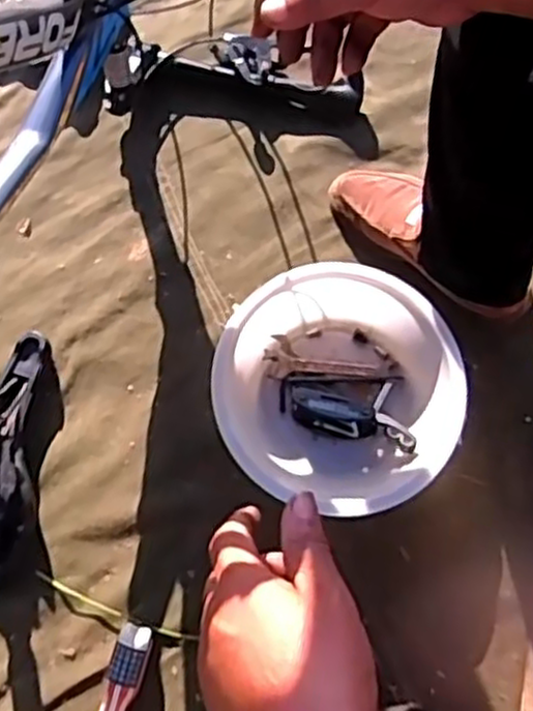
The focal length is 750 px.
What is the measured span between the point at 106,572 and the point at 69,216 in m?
0.407

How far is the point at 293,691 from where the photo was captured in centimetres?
35.1

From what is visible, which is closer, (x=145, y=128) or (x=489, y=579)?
(x=489, y=579)

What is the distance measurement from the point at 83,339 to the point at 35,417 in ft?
0.327

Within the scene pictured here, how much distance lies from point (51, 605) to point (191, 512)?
0.166m

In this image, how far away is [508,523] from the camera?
2.635 feet

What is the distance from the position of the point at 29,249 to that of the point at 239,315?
289 millimetres

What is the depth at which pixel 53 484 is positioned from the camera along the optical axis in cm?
83.5

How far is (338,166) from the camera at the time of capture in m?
0.908

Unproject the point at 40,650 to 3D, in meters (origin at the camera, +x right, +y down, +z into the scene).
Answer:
(-0.224, 0.282, 0.792)

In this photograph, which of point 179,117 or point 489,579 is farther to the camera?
point 179,117

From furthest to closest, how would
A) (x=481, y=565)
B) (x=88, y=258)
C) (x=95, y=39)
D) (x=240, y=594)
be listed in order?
1. (x=88, y=258)
2. (x=481, y=565)
3. (x=95, y=39)
4. (x=240, y=594)

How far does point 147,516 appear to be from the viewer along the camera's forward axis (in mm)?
812

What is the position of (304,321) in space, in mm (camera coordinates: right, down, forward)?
(42, -44, 849)

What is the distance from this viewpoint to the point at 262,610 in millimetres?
377

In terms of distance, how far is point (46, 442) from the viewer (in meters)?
0.827

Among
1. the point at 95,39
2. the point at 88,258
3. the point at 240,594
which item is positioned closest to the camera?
the point at 240,594

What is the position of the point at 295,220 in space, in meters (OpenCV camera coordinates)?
(0.034, -0.167, 0.890)

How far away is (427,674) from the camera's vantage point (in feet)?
2.602

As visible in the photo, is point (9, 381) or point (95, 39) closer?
point (95, 39)

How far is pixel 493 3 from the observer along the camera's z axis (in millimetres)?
389

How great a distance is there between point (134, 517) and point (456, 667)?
35.0cm

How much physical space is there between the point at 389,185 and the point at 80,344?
1.322 ft
